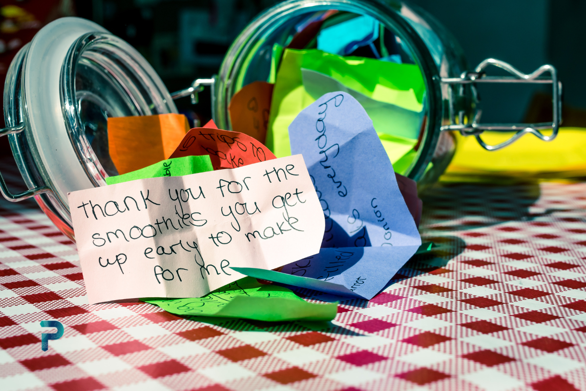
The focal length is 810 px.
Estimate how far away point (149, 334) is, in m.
0.281
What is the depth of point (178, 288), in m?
0.305
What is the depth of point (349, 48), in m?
0.457
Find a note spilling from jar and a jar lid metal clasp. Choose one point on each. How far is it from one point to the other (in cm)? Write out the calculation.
Note spilling from jar: at (195, 228), depth ≈ 31.5 cm
Jar lid metal clasp: at (477, 112), depth ≈ 44.3 cm
Gap in the image plane ≈ 15.1 cm
Depth gap = 44.3 − 31.5 = 12.8 cm
Straight-line distance = √(gap in the image plane² + depth gap²) = √(15.1² + 12.8²) = 19.8 cm
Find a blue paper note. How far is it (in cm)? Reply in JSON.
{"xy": [348, 203], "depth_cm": 35.7}
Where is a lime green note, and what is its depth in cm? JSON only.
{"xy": [250, 303], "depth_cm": 27.6}
